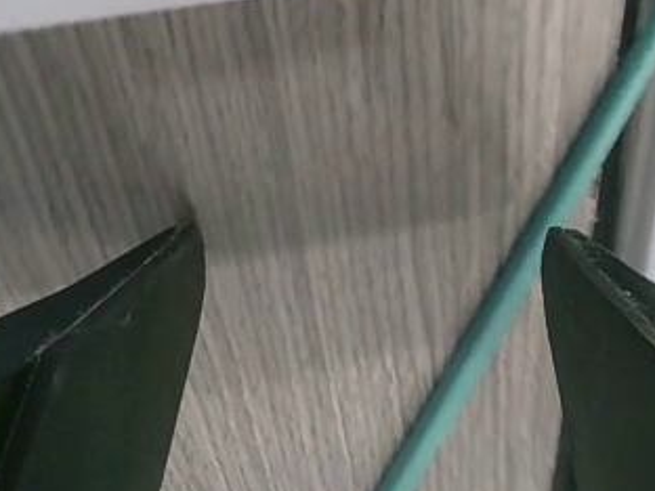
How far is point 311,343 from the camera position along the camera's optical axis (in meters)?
0.18

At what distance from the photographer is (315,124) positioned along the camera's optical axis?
0.14 meters

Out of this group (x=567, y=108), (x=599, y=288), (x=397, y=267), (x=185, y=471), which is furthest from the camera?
(x=185, y=471)

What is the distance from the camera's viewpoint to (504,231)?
165mm

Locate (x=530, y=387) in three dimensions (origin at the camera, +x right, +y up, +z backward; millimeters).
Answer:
(50, -34, -203)

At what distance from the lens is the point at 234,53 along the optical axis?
12.8 centimetres

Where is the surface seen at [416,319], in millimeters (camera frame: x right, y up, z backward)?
(19, -16, -179)

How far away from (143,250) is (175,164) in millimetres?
17

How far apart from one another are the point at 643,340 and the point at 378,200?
0.226 feet

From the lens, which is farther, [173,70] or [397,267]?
[397,267]

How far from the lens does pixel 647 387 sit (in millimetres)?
93

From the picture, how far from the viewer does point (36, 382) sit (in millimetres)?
88

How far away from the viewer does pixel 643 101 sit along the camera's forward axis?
6.33 inches

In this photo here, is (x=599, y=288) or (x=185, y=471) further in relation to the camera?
(x=185, y=471)

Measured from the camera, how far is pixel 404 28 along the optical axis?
0.425 feet

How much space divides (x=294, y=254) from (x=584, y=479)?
0.07m

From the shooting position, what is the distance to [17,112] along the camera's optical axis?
0.13 m

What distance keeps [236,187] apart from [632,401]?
0.08 meters

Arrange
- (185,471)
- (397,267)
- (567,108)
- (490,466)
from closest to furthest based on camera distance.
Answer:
(567,108)
(397,267)
(185,471)
(490,466)

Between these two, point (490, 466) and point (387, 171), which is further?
point (490, 466)

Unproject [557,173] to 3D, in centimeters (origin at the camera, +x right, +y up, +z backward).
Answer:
(4.5, 1.4, -15.7)

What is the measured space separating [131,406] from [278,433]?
3.29 inches

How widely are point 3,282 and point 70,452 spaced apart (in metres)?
0.07
